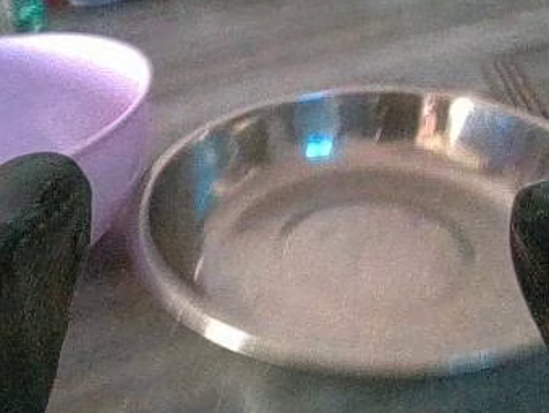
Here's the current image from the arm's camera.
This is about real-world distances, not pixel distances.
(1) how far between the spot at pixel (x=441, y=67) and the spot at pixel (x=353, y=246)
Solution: 185 millimeters
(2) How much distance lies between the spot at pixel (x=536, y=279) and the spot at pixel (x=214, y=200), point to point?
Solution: 156 millimeters
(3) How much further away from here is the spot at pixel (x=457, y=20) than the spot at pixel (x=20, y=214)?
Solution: 365 millimeters
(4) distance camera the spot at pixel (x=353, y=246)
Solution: 233 millimeters
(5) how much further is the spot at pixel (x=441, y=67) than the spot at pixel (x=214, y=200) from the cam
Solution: 135 millimeters
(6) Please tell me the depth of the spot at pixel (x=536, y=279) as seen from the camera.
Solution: 97 millimeters
